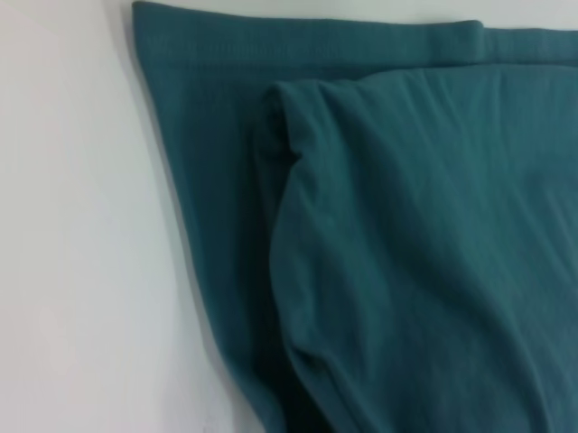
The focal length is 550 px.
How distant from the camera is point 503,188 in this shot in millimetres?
269

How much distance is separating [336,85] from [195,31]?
0.056m

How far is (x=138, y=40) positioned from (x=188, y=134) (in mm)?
36

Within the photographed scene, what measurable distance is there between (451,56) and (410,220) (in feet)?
0.387

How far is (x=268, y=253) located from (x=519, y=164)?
15.5 cm

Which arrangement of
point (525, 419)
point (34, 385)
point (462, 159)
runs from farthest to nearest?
point (462, 159), point (525, 419), point (34, 385)

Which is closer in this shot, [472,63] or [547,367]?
[547,367]

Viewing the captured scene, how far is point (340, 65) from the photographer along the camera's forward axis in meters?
0.241

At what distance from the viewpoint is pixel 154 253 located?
7.22 inches

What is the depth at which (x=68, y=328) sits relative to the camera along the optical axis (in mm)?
165

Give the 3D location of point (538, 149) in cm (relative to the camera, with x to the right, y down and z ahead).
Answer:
(13.6, -3.8, 29.5)

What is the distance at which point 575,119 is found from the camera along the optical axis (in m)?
0.317

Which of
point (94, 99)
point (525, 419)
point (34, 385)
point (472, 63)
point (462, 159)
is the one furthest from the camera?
point (472, 63)

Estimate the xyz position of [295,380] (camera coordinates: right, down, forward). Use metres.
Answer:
(0.004, 0.056, 0.192)

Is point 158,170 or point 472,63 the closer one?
point 158,170

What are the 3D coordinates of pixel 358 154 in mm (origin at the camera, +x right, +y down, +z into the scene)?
(27, -24, 201)

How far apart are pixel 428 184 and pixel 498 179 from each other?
7.8cm

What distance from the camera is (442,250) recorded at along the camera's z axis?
0.205m

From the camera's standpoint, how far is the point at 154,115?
0.630ft

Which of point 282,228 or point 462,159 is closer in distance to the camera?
point 282,228

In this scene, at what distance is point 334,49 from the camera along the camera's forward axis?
241 mm

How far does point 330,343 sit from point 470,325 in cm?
5.5

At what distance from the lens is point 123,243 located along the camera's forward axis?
0.584 feet
